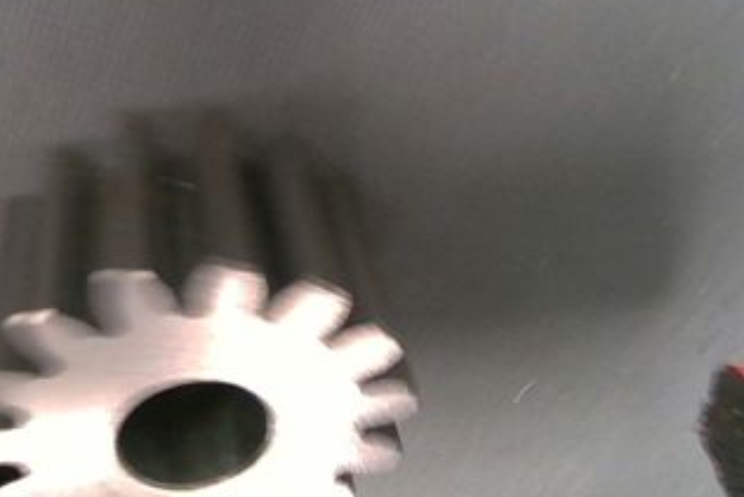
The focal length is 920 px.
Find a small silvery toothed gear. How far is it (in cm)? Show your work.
Location: (248, 411)
Edges: (4, 303), (411, 392)
Size in the image = sqrt((411 - 4)**2 + (392 - 303)**2) = 417 px
Physical size ~ 3.5 cm
Depth = focal length * physical size / size in the image = 920 * 3.5 / 417 = 7.7 cm
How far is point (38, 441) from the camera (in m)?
0.08
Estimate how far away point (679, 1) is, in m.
0.09
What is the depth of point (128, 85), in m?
0.09
